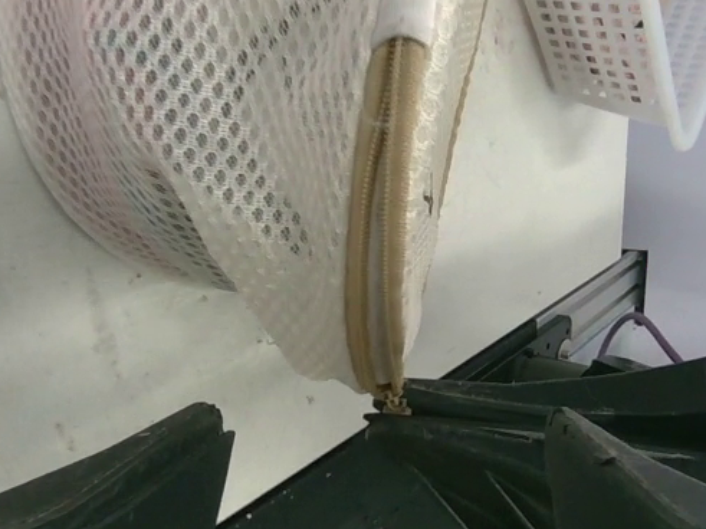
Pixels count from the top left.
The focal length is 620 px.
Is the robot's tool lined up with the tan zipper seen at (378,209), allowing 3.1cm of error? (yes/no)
No

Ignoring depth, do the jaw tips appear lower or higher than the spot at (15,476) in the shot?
Higher

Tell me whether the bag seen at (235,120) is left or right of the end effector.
Left

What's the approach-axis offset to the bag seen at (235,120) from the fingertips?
51mm

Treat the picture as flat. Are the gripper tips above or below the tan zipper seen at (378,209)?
Below

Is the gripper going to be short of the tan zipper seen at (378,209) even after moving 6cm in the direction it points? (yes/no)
No

